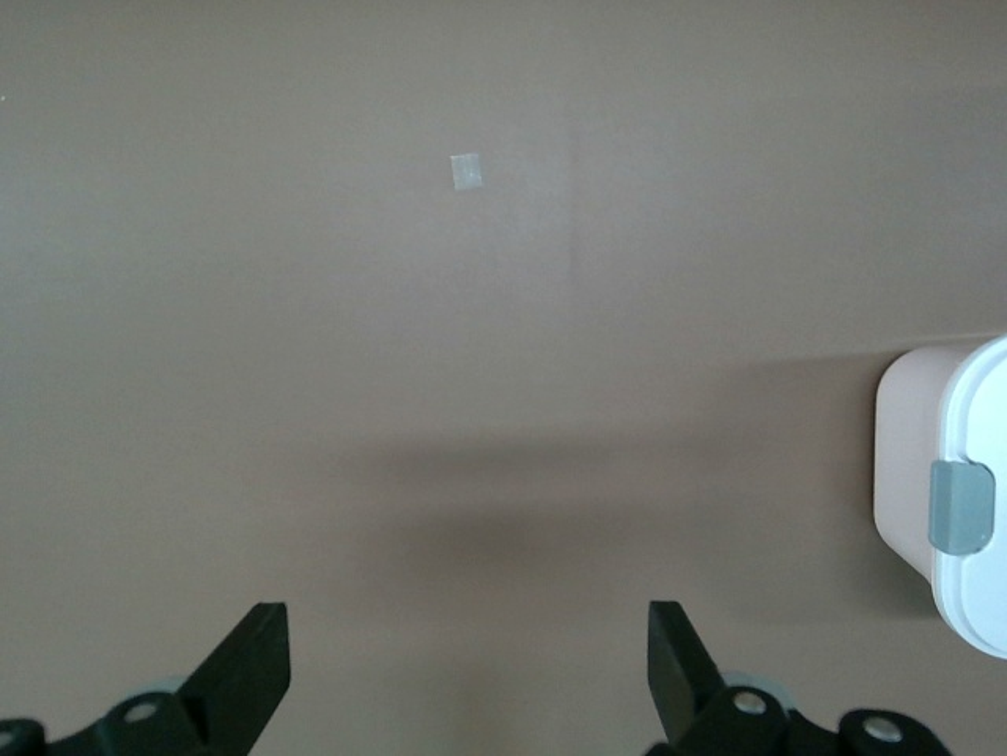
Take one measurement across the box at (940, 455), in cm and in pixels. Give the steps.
Real size ≈ 20.4 cm
Opposite edges: (940, 347), (940, 613)
Size in pixels = 613 − 347 = 266 px
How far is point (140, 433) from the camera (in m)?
0.58
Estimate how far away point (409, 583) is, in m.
0.62
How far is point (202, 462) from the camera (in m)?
0.59
